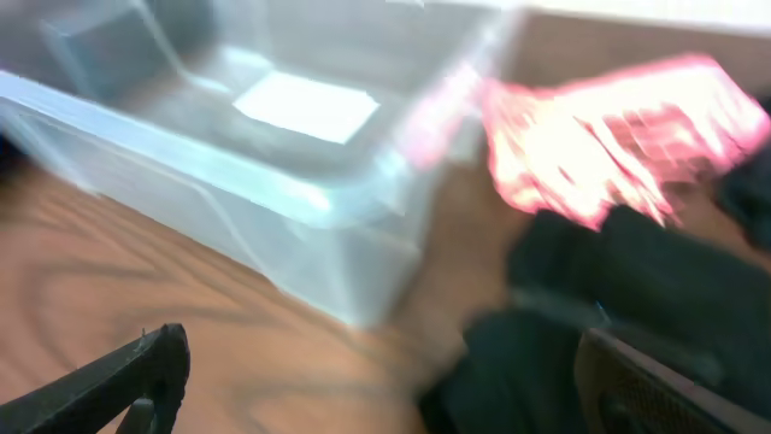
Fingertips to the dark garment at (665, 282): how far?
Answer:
About 16.9 cm.
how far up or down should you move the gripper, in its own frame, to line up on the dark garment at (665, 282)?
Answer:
Down: 3.8 cm.
